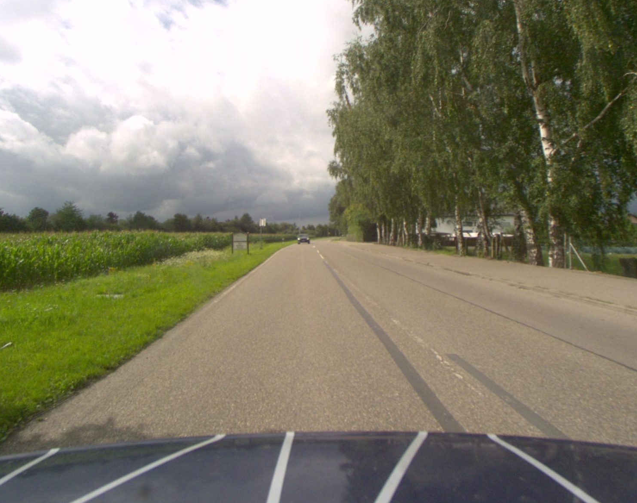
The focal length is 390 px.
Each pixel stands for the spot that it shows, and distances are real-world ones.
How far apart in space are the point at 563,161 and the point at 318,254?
16.3 m

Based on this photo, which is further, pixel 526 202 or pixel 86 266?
pixel 86 266

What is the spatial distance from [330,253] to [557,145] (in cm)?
1820

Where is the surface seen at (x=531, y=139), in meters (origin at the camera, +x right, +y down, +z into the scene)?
(7.27, -3.88, 13.97)

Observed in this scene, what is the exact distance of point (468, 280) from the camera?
12.6 metres

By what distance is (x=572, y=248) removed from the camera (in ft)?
41.0

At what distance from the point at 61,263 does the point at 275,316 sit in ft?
33.4

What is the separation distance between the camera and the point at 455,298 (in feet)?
31.6

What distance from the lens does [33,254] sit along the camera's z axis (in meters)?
13.3

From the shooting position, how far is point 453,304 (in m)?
8.97

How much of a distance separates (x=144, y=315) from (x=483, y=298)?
25.1ft

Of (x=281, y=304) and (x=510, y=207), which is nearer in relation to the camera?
(x=281, y=304)

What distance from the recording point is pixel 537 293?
9578 millimetres

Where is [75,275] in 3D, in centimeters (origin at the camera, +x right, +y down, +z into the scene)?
(-939, 91, 1450)

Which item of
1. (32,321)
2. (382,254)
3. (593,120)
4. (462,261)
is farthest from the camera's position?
(382,254)

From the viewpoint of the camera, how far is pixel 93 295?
9.79 m

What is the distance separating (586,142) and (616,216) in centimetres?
439

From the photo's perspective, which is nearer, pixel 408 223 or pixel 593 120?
pixel 593 120

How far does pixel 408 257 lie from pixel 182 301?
15584 millimetres

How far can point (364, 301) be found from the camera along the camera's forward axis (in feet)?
31.3

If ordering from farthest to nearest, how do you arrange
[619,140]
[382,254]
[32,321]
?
[382,254], [619,140], [32,321]

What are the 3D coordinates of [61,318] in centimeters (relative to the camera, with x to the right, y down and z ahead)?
(-464, 121, 679)

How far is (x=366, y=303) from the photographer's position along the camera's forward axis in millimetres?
9197
